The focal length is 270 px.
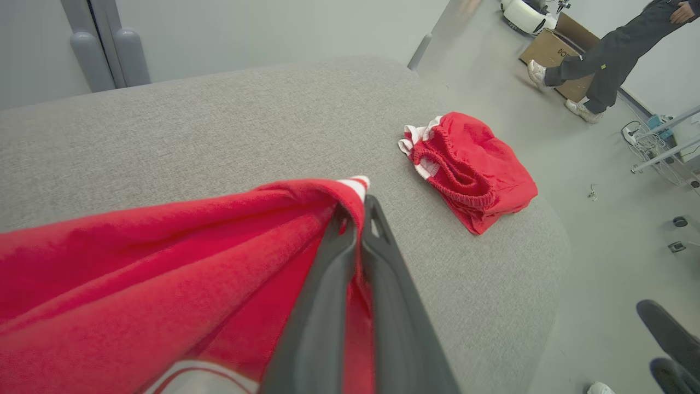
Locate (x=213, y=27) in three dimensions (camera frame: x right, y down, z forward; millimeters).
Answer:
(-296, -349, 567)

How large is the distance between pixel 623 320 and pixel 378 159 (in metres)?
1.654

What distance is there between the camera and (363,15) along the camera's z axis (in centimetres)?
79.0

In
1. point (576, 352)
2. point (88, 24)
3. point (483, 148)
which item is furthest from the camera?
point (576, 352)

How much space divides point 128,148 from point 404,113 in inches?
13.47

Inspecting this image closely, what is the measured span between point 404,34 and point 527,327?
39.06 inches

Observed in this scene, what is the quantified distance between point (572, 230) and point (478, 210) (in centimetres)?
155.9

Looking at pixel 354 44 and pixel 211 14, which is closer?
pixel 211 14

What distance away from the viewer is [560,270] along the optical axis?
0.377 m

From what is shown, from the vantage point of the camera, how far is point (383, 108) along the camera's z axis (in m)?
0.394

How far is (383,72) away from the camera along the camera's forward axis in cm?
47.6

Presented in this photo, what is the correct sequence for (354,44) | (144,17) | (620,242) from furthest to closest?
1. (620,242)
2. (354,44)
3. (144,17)

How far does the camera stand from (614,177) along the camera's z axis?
2.000 metres

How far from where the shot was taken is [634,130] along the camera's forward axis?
2.652m

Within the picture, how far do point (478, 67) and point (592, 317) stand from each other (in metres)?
1.751

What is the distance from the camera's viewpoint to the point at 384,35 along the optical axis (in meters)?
0.915

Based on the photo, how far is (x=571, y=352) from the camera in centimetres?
94.0

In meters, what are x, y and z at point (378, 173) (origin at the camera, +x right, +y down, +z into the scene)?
(0.034, -0.016, 0.308)

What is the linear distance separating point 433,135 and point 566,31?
2901mm

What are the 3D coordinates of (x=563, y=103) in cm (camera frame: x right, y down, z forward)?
(189.4, -74.2, 229.3)

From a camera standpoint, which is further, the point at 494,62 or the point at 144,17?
the point at 494,62

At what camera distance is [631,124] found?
9.176 ft

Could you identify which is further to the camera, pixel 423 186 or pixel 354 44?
pixel 354 44
